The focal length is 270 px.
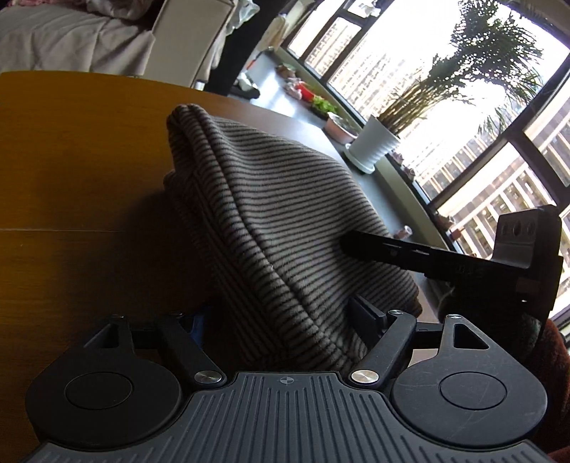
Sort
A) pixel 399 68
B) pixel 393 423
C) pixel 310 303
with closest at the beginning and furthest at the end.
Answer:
pixel 393 423 < pixel 310 303 < pixel 399 68

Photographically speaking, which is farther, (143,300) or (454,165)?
(454,165)

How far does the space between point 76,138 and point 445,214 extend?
7.129 ft

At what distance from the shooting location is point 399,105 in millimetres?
1717

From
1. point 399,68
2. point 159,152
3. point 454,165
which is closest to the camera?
point 159,152

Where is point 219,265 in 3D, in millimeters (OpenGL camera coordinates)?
(-34, -16, -134)

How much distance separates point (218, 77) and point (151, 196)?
1.459 m

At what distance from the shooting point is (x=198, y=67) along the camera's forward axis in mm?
803

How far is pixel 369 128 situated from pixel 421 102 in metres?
0.478

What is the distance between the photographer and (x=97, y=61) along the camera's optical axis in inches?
22.51

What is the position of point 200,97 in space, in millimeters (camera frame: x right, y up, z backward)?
(-120, 197, -329)

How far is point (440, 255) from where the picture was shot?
0.141 meters

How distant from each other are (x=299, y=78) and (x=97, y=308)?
11.456ft

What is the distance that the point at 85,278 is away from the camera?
0.412 feet

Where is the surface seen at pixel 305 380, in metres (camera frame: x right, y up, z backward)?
(0.005, -0.038, -0.062)

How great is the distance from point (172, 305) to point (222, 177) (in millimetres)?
84

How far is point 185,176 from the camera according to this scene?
14.5 centimetres

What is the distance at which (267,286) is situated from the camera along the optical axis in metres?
0.123

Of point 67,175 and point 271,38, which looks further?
point 271,38

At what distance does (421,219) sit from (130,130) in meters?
2.044

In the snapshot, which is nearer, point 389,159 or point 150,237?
point 150,237

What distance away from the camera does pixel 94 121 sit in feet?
0.639

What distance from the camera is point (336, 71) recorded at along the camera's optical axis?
103.64 inches
